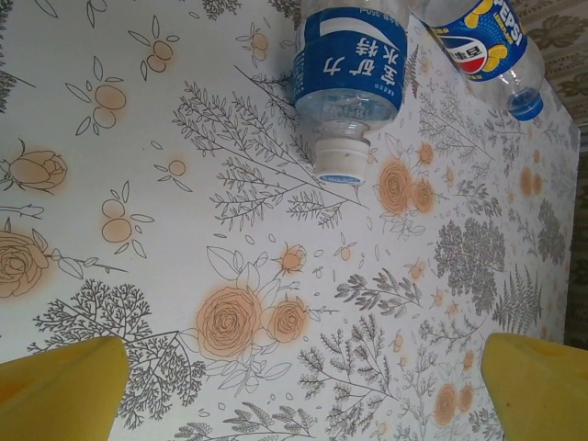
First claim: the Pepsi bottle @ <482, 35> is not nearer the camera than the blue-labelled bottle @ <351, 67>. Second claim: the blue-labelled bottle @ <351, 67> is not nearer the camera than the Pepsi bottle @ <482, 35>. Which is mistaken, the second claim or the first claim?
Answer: the second claim
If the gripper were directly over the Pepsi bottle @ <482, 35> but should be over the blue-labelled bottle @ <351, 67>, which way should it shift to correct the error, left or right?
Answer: left
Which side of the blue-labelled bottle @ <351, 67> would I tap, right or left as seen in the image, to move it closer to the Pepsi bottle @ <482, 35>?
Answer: left
